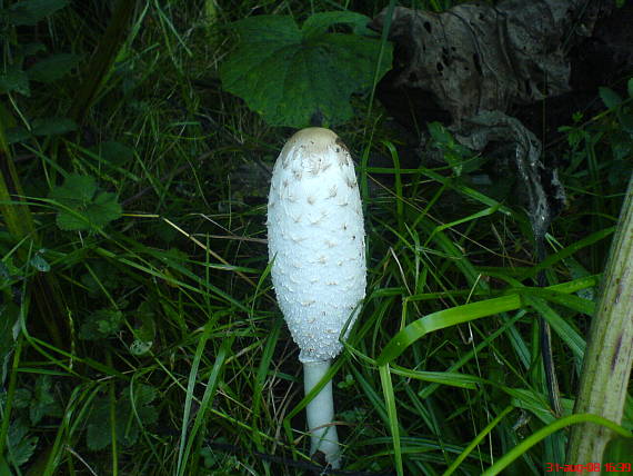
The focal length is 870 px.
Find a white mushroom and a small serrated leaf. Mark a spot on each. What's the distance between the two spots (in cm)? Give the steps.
White mushroom: pixel (318, 261), depth ≈ 48.2 cm
Small serrated leaf: pixel (83, 205), depth ≈ 57.1 cm
Offset in the image plane ≈ 15.8 cm
Depth offset = 57.1 − 48.2 = 8.9 cm
Straight-line distance = √(offset in the image plane² + depth offset²) = √(15.8² + 8.9²) = 18.1 cm
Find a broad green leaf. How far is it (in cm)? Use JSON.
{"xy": [302, 68], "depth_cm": 56.9}
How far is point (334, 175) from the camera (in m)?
0.468
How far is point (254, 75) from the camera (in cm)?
56.9
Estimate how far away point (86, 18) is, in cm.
72.2
